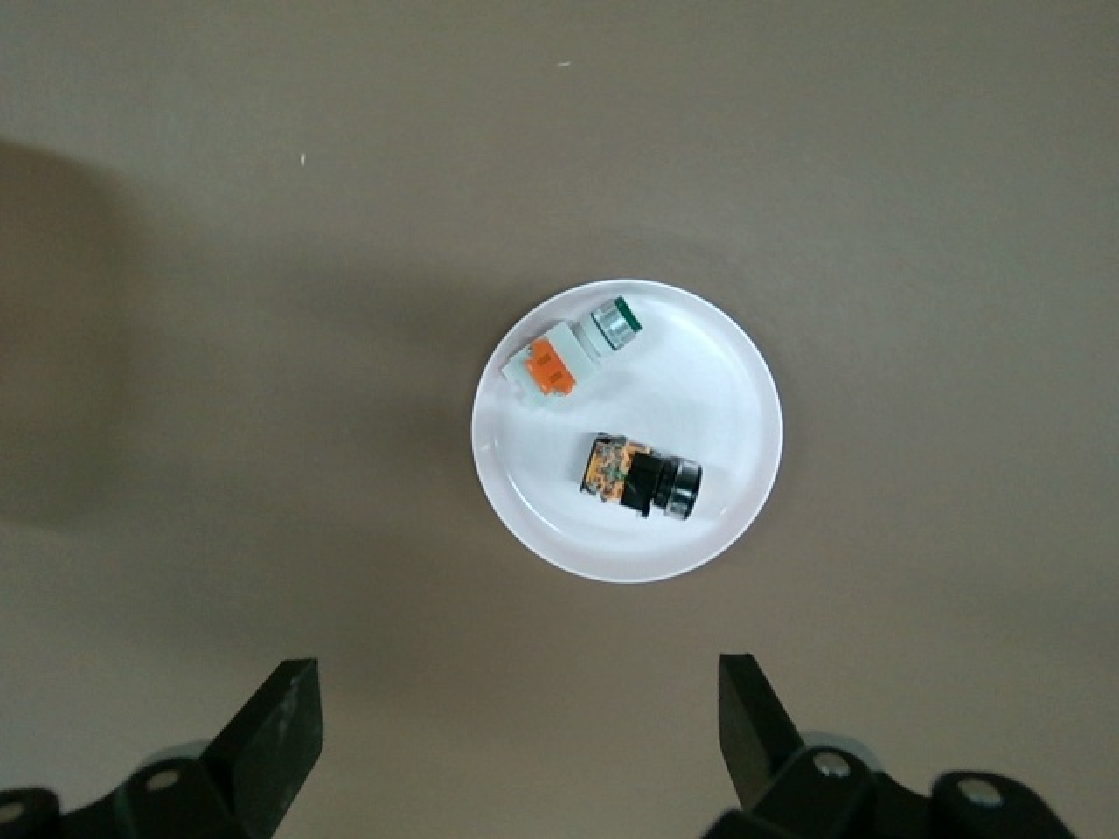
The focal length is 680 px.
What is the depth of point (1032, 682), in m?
0.421
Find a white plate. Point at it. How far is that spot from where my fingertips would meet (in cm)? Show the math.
Where the fingertips would meet: pixel (519, 668), depth: about 16.4 cm
White plate: pixel (689, 392), depth: about 40.8 cm
Forward = object depth - fingertip depth = 40.8 - 16.4 = 24.4 cm
Right of the fingertips: about 8.7 cm
Down from the fingertips: about -7.8 cm
Distance = sqrt(forward^2 + right^2 + down^2) = sqrt(24.4^2 + 8.7^2 + (-7.8)^2) = 27.1 cm
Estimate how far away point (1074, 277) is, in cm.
37.5
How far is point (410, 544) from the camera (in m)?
0.452
